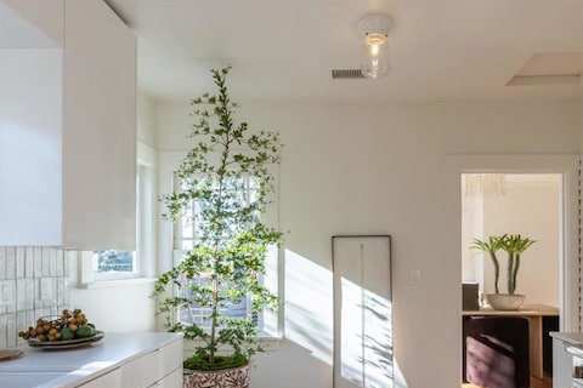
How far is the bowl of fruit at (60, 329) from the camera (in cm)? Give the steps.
Edge pixels: (20, 338), (93, 324)
Real size ≈ 32.7 cm
Apparent size = √((93 − 20)² + (338 − 324)²) = 74 px
Focal length ≈ 430 px
Distance from the camera = focal length × real size / apparent size = 430 × 32.7 / 74 = 190.0 cm
